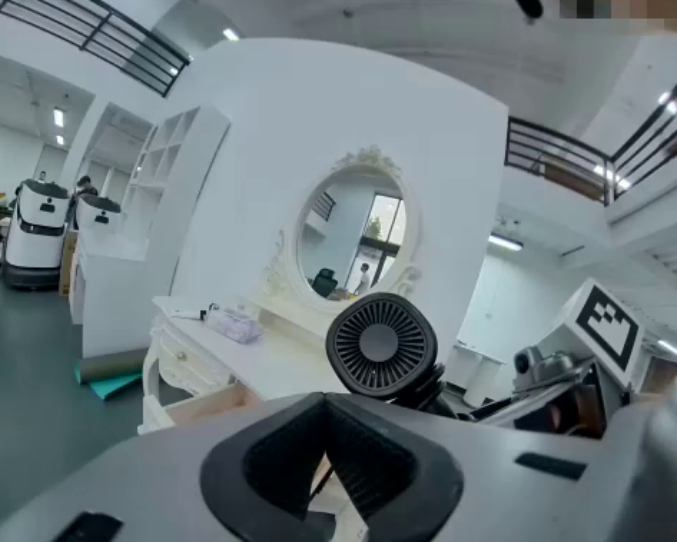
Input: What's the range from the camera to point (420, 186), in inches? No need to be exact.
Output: 31 inches.
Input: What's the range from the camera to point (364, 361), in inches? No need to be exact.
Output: 5 inches.
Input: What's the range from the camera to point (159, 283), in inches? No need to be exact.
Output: 48 inches.
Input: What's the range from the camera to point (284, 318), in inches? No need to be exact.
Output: 30 inches.
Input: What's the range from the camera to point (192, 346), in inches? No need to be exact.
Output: 21 inches.
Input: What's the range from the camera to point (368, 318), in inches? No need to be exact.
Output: 6 inches.
